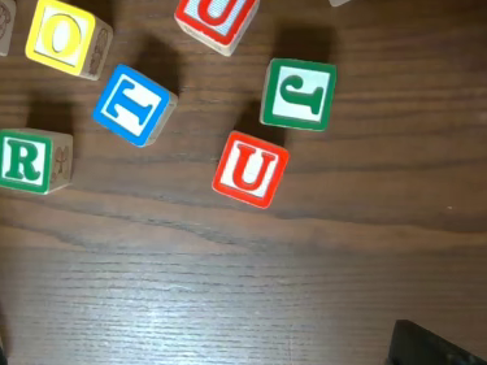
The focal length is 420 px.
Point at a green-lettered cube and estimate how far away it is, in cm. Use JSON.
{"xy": [300, 81], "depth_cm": 19.3}
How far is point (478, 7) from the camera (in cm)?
20.5
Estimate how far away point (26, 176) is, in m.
0.219
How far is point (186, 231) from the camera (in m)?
0.247
